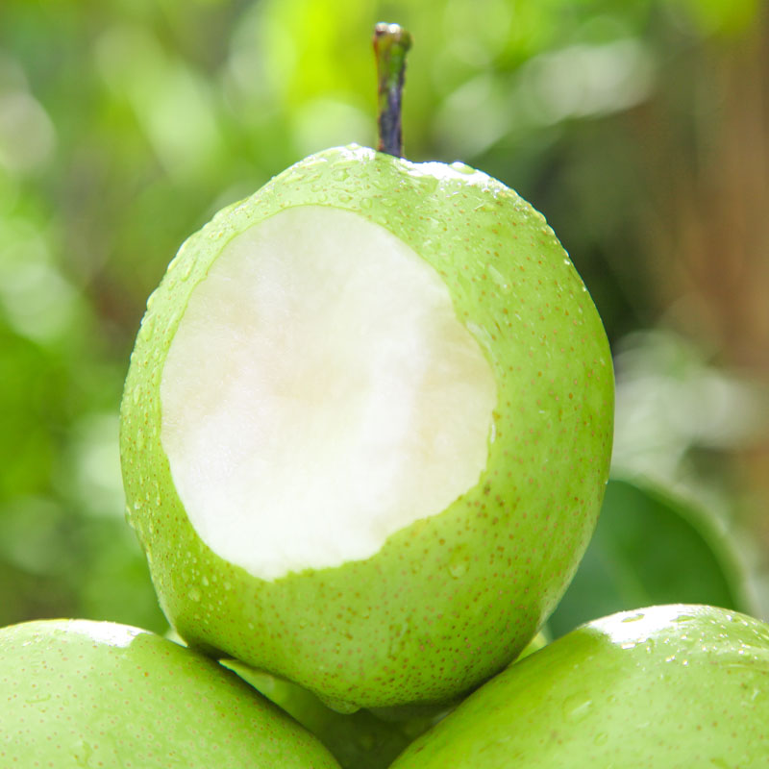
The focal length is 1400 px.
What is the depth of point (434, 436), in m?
0.19
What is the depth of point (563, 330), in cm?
19.6
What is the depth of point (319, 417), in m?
0.19
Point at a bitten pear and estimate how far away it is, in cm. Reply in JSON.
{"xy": [367, 427], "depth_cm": 18.9}
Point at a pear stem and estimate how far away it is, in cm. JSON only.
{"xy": [390, 84], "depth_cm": 22.5}
